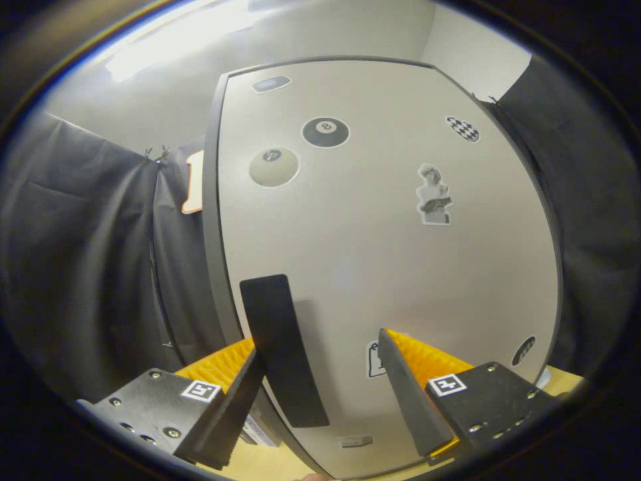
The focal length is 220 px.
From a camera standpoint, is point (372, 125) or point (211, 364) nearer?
point (211, 364)

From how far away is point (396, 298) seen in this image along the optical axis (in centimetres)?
15.1

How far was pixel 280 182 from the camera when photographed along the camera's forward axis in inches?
6.62

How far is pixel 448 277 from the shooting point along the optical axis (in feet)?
0.50

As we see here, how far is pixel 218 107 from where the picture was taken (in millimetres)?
190

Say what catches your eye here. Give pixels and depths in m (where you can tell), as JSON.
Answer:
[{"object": "door", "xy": [386, 267], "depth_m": 0.155}, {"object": "worktop", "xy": [266, 464]}]

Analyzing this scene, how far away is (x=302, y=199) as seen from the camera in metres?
0.17

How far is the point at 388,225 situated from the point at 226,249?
4.99 inches

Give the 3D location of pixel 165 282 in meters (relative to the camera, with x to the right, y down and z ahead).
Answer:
(-0.446, 0.133, 0.501)

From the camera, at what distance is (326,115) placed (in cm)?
18.3

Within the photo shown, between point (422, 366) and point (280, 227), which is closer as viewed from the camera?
point (422, 366)

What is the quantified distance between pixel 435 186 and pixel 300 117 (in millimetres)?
146

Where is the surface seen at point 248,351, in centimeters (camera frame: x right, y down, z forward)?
(-4.3, 7.5, 10.9)

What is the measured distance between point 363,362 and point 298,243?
117 millimetres

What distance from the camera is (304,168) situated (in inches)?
6.71

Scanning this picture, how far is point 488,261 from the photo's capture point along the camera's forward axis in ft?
0.51

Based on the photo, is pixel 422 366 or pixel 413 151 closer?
pixel 422 366

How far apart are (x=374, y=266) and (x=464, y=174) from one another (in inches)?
5.56
